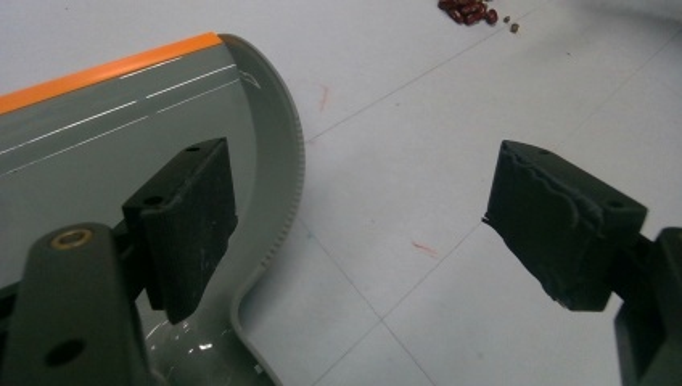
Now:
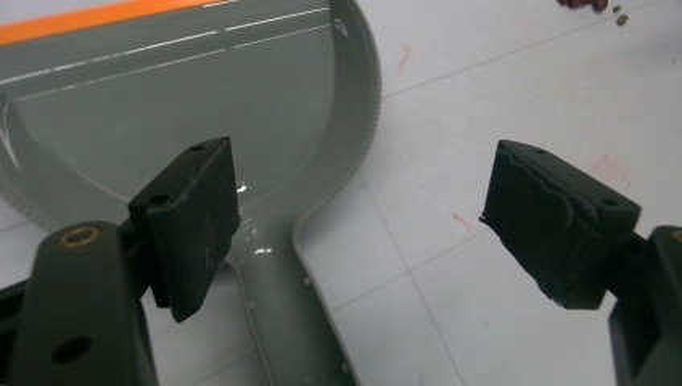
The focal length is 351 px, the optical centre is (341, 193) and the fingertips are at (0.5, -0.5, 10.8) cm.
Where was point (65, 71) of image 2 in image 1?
out of view
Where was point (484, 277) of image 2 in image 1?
[465, 303]
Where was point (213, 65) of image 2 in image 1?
[138, 133]
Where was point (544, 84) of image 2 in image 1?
[465, 95]
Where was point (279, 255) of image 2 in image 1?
[219, 345]
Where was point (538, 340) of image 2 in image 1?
[542, 359]
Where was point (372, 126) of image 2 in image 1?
[300, 170]
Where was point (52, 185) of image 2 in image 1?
out of view
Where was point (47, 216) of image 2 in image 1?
out of view
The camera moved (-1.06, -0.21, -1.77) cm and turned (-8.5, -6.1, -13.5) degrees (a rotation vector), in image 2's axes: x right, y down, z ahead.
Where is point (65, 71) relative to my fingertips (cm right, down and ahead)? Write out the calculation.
Match in image 1: out of view, so can't triangulate
Depth by eye: about 17.0 cm
Right of the camera: about -13.6 cm
Down from the camera: about -6.0 cm
Offset = (right, down, depth) - fingertips = (-13.6, -6.0, 17.0) - (0.5, -0.5, 10.8) = (-14.1, -5.5, 6.2) cm
Would closing now pinch that exact spot? no
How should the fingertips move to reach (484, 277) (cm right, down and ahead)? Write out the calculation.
Match in image 1: (465, 303)
Lens distortion: small
Without the rotation = (465, 303) rotated by (8.5, 6.1, 13.5) degrees = (479, 281)
Shift in x = 479 - 484 = -5 px, too small to triangulate
Depth by eye: about 18.3 cm
Right of the camera = (x - centre x) * depth / focal length = (484 - 341) * 18.3 / 351 = 7.5 cm
Down from the camera = (y - centre y) * depth / focal length = (277 - 193) * 18.3 / 351 = 4.4 cm
Offset = (right, down, depth) - fingertips = (7.5, 4.4, 18.3) - (0.5, -0.5, 10.8) = (7.0, 4.9, 7.5) cm
Would closing now pinch that exact spot? no
